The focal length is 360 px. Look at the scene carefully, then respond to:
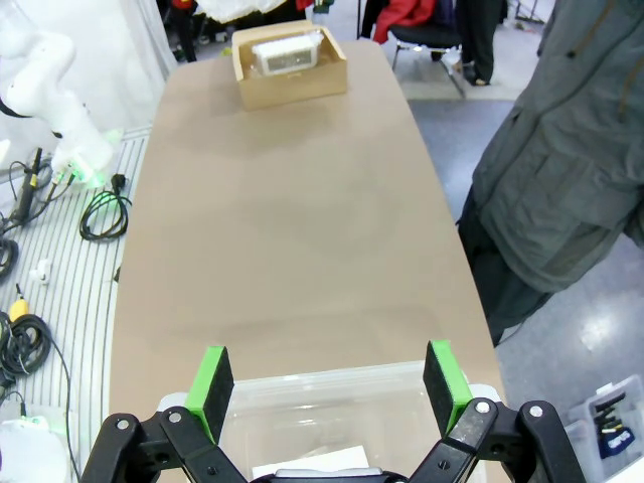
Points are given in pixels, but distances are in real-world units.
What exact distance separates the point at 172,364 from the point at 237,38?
0.79 metres

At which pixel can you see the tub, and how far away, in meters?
(332, 397), 0.462 meters

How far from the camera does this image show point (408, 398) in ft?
1.54

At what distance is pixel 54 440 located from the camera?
523 mm

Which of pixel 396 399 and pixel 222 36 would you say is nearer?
pixel 396 399

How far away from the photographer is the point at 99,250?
77.3 centimetres

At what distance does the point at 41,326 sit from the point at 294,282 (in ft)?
1.99

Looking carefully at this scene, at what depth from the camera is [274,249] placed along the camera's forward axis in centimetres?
59.9

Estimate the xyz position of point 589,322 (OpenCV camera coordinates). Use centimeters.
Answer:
(126.8, 35.1, 139.5)

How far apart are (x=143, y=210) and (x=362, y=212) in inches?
16.50

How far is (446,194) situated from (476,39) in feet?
4.06

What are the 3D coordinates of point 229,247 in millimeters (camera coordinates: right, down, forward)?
(-155, -3, 606)

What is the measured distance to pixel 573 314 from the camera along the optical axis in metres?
1.43

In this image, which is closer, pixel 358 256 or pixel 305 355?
pixel 305 355

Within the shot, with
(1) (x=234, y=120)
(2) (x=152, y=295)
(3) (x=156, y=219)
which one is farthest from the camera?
(1) (x=234, y=120)

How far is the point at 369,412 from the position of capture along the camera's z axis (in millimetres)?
465

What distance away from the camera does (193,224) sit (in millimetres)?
632

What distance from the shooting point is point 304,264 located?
58.4cm
